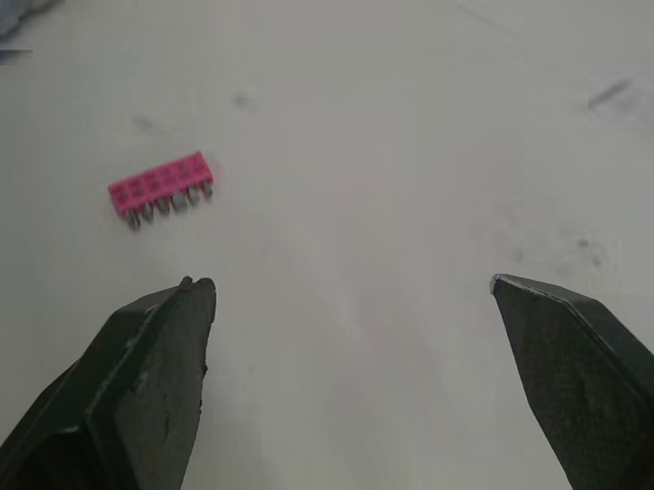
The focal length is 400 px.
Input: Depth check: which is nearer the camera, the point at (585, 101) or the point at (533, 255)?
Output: From the camera's viewpoint, the closer of the point at (585, 101) and the point at (533, 255) is the point at (533, 255).
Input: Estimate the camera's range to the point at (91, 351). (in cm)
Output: The depth at the point at (91, 351) is 6 cm.
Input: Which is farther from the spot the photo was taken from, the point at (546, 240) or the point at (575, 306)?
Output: Given the point at (546, 240) and the point at (575, 306), the farther one from the lens is the point at (546, 240).
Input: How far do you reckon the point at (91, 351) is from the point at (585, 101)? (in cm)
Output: The real-world distance between the point at (91, 351) and the point at (585, 101) is approximately 33 cm.
